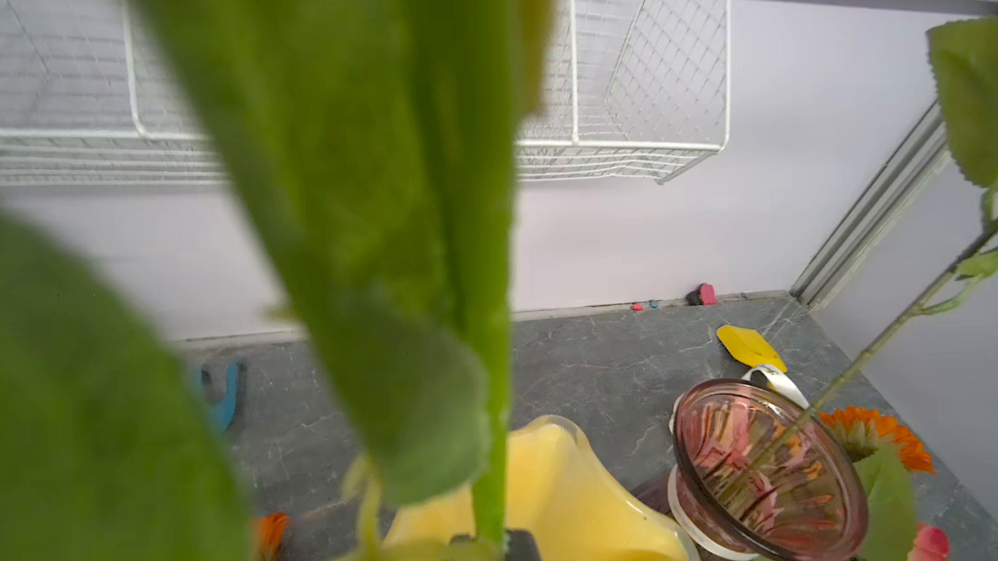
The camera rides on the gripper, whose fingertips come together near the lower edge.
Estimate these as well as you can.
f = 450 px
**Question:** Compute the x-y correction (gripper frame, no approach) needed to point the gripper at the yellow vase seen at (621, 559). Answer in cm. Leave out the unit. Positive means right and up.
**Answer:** (6.6, -10.2)

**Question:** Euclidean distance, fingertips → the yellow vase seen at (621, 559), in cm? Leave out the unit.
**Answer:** 14.1

